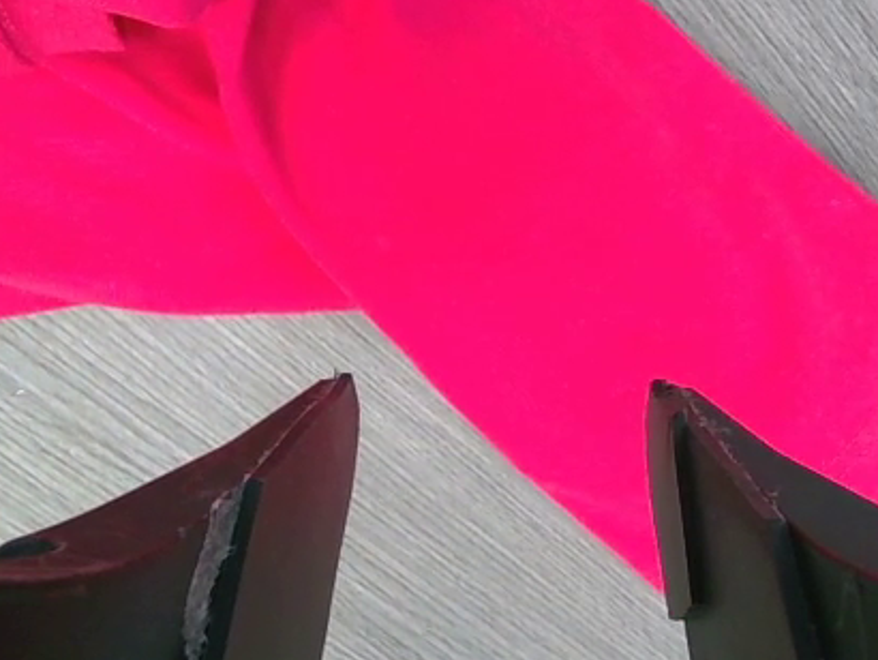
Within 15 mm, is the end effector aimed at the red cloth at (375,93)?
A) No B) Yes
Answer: A)
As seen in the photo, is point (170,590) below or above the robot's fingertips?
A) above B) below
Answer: B)
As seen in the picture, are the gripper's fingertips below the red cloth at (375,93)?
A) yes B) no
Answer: A)
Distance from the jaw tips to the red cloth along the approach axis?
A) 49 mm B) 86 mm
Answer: B)
